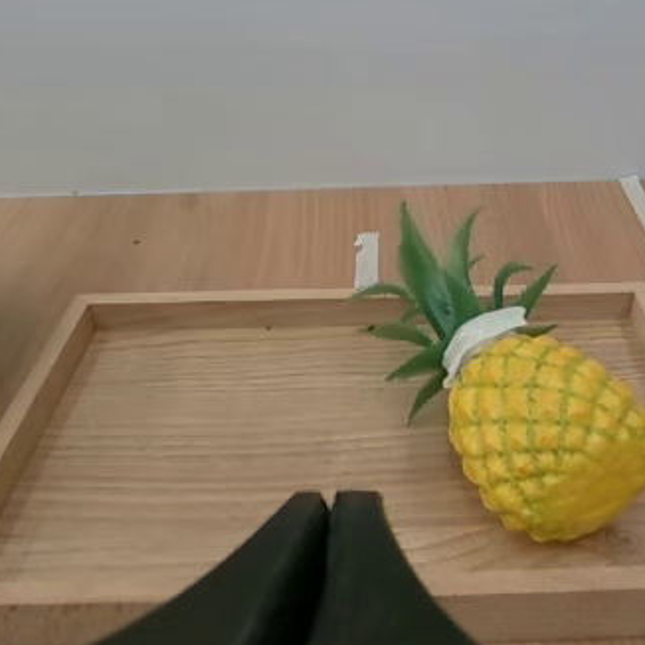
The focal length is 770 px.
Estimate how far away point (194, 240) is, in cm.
43.4
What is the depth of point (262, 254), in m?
0.42
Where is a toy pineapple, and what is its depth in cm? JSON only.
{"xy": [549, 432], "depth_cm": 22.4}
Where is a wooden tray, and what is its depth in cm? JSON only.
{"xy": [167, 418], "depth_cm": 30.2}
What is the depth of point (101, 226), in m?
0.45
